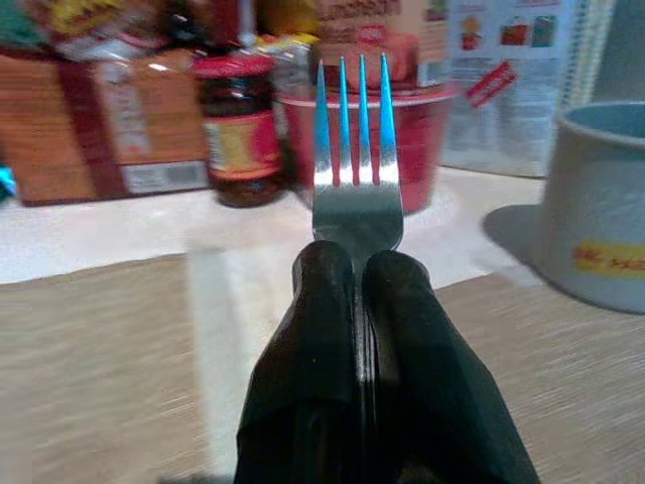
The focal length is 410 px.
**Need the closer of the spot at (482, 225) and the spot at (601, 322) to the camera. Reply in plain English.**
Between the spot at (482, 225) and the spot at (601, 322), the lens is nearest to the spot at (601, 322).

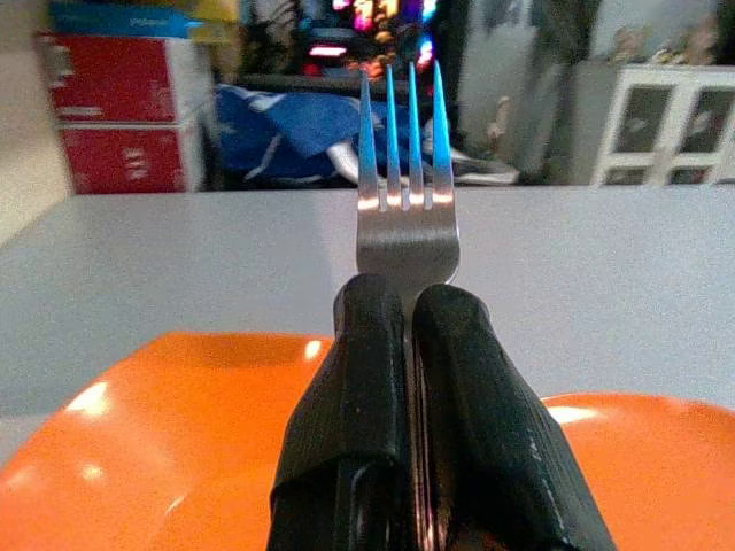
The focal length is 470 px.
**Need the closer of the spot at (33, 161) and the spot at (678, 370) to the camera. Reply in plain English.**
Between the spot at (33, 161) and the spot at (678, 370), the lens is nearest to the spot at (678, 370).

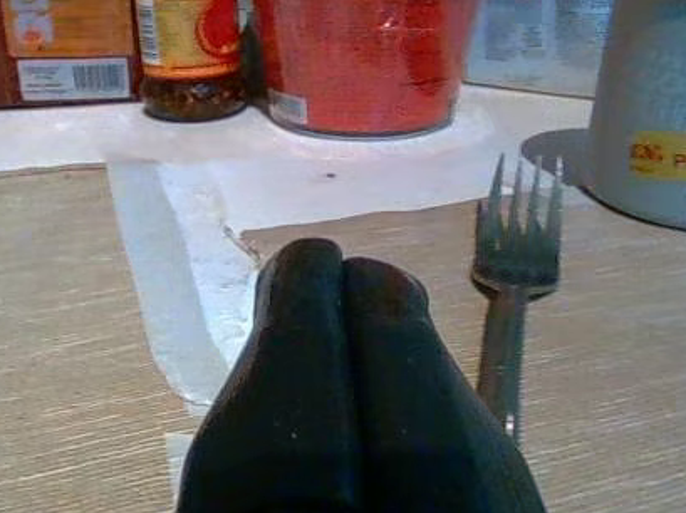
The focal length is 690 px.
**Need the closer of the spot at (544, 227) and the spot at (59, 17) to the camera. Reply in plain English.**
Between the spot at (544, 227) and the spot at (59, 17), the lens is nearest to the spot at (544, 227).

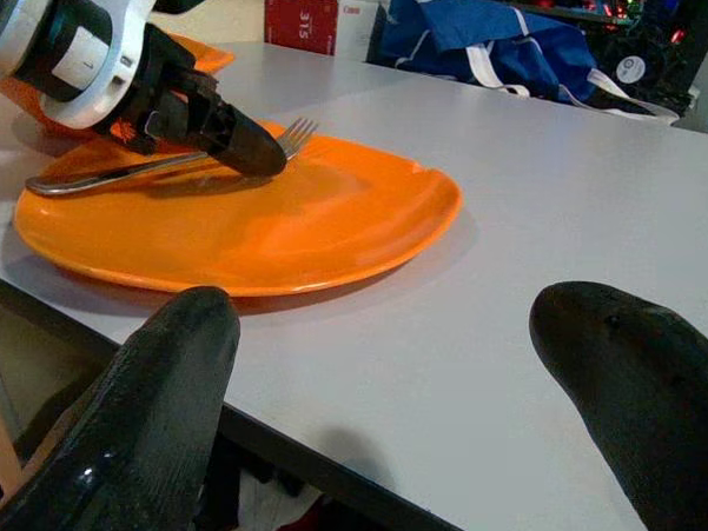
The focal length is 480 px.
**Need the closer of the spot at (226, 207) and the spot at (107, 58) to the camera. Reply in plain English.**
Between the spot at (226, 207) and the spot at (107, 58), the lens is nearest to the spot at (107, 58).

